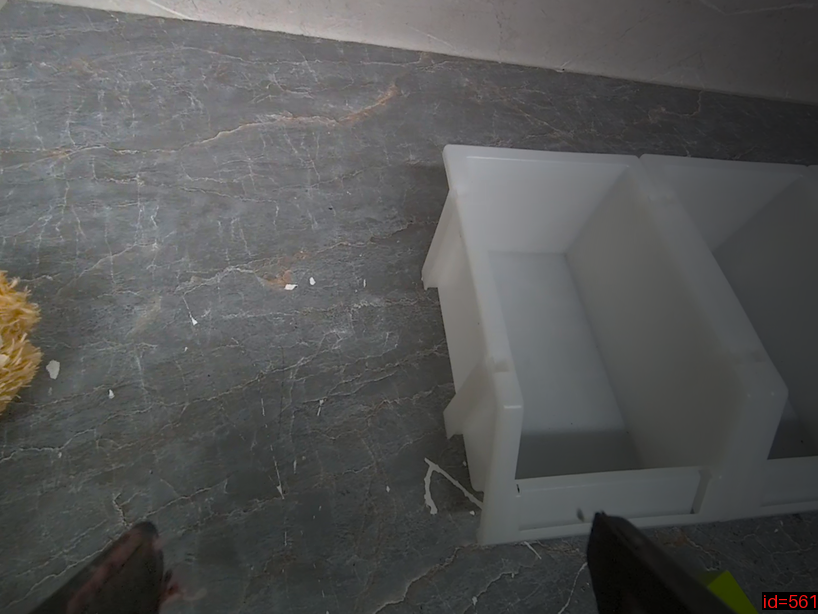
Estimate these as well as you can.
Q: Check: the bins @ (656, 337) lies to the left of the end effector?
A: nope
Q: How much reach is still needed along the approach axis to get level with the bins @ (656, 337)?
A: 13.8 cm
